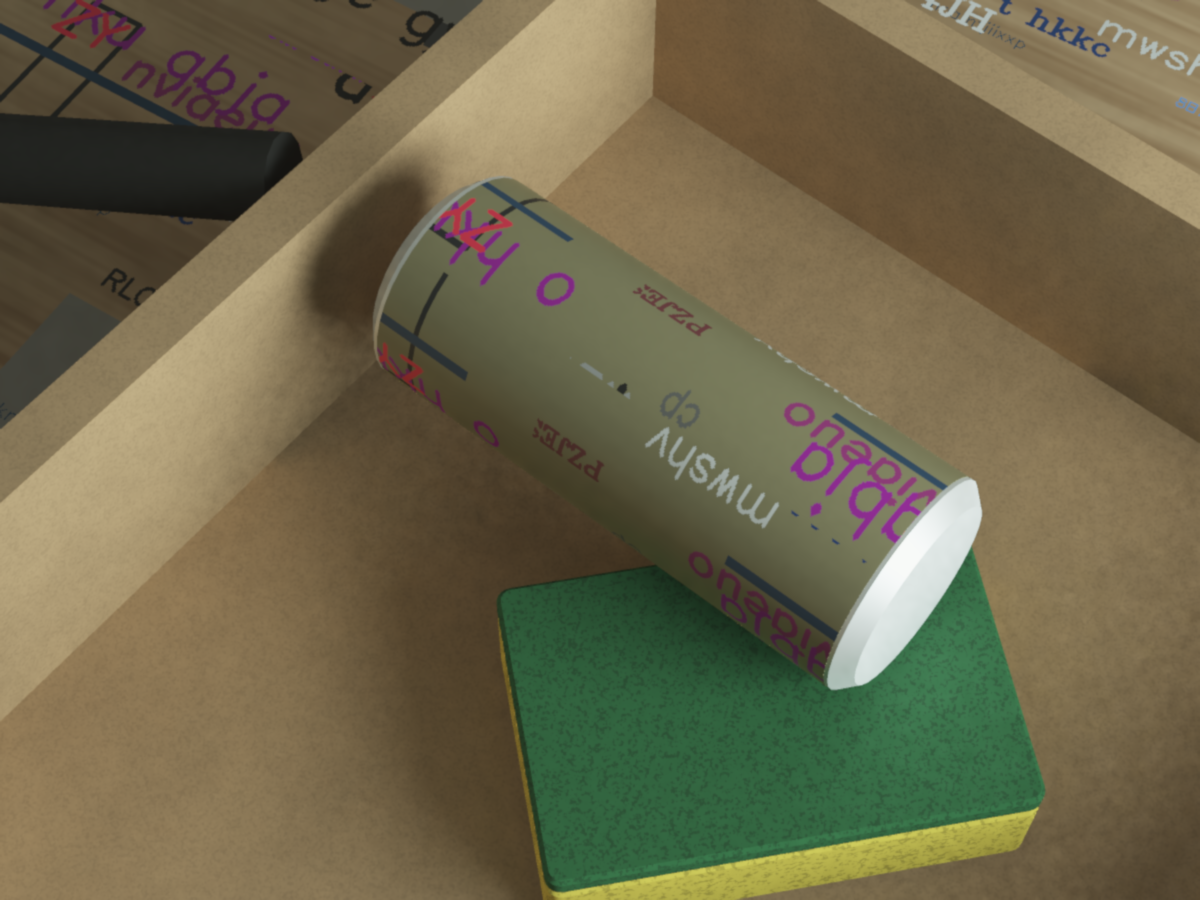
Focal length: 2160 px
### If you stretched a string from the sponge at 752,745 straight to the can at 675,429, how long would it be? Tell me briefly.
approx 72 mm

### If you stretched a string from point 897,421 straight to point 854,753, how long would it be? Tell me briefly.
approx 109 mm

### If you stretched a string from point 993,57 straight to point 1008,547, how long would it be? Tell me briefly.
approx 117 mm

### If you stretched a string from point 649,465 straight to point 637,440, how long would it be? Tell me briefly.
approx 6 mm

